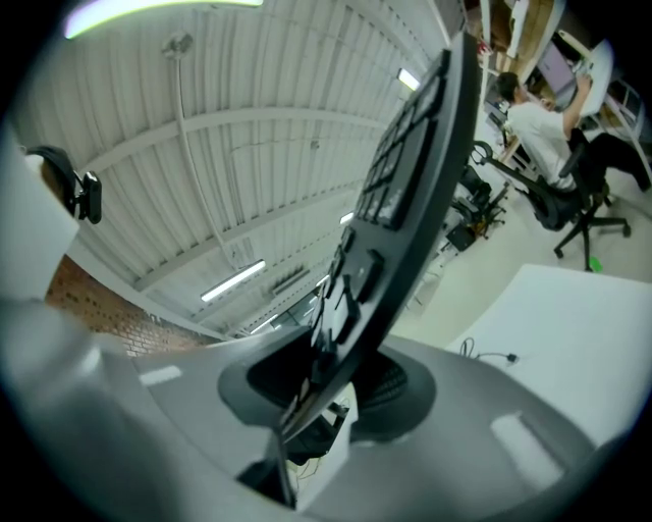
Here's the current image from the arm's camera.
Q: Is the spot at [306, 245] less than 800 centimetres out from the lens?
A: Yes.
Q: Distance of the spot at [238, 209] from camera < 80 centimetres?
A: No.
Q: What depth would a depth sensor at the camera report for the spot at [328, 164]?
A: Approx. 247 centimetres.
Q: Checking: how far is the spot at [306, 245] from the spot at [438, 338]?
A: Approx. 348 centimetres.
